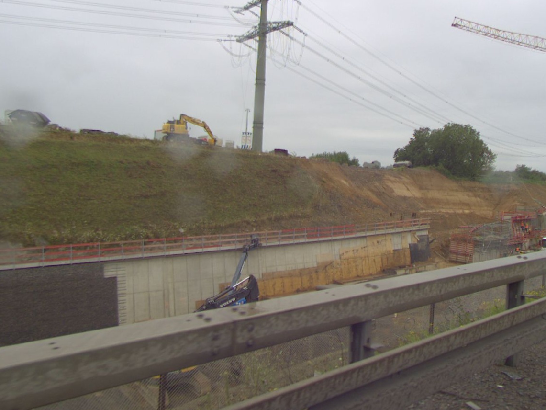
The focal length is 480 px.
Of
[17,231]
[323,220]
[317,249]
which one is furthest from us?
[323,220]

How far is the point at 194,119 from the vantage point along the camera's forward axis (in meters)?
67.1

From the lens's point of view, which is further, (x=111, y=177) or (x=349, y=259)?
(x=349, y=259)

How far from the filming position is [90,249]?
37.0m

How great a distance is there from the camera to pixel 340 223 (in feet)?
192

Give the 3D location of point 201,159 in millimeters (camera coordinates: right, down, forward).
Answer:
(-8682, -5339, 58323)

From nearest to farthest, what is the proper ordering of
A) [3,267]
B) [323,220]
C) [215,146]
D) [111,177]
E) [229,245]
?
1. [3,267]
2. [229,245]
3. [111,177]
4. [323,220]
5. [215,146]

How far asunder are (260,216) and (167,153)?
13447mm

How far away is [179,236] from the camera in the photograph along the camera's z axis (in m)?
41.4

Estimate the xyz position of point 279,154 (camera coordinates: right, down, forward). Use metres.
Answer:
(1.04, -7.60, 73.74)

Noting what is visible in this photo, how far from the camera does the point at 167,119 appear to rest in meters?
64.2

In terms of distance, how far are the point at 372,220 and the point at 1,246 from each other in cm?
4259

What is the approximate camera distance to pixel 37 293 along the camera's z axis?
34793mm

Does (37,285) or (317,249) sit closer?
(37,285)

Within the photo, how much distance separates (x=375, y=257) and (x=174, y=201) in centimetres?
2503

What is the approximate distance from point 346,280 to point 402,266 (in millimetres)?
10798

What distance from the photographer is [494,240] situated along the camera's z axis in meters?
78.1

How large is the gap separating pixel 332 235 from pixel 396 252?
40.3ft

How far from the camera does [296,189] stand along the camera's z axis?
61.5m

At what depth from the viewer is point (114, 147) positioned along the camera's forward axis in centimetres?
5325

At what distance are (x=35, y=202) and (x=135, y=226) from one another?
8.48m

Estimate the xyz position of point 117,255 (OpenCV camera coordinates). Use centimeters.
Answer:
(-1229, 379, 3819)

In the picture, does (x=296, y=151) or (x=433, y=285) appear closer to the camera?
(x=433, y=285)
